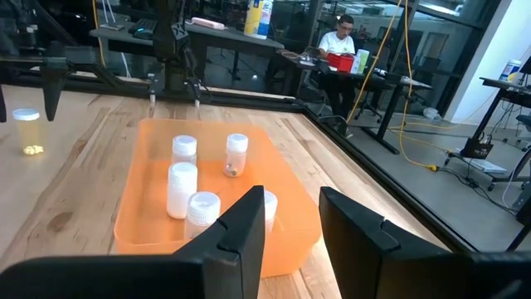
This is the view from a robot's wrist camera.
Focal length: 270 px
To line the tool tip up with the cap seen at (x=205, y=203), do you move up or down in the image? down
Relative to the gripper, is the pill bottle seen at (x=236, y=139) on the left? Yes
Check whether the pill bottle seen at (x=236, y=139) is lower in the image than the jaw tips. No
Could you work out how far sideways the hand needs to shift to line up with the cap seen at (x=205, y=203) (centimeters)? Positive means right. -7.3
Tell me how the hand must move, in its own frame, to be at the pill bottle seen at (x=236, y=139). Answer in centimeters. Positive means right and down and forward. (-6.1, 7.2, 28.9)
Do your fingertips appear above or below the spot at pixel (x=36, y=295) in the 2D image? Above
